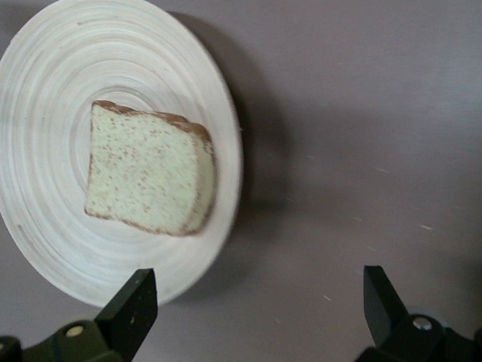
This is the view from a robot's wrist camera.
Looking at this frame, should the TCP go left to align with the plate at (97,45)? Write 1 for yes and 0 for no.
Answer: 1
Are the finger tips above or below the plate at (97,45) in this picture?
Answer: In the picture, the finger tips are below the plate at (97,45).
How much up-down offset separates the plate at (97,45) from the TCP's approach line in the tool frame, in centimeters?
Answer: Around 13.6 centimeters up, I think.
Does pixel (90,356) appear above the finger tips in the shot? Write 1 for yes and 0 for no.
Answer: 0.
